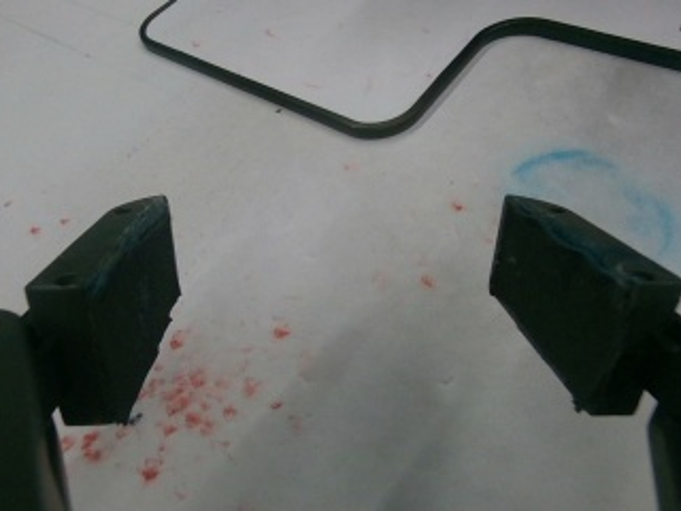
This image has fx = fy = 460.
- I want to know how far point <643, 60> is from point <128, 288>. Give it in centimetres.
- ~19.1 centimeters
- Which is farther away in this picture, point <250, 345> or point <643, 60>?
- point <643, 60>
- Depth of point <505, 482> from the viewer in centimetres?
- ~10.9 centimeters
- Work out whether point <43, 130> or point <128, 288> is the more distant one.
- point <43, 130>
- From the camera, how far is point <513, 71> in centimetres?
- ~18.1 centimeters
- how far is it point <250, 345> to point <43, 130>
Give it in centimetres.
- ~15.3 centimeters
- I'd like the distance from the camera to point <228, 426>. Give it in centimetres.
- ~12.3 centimeters
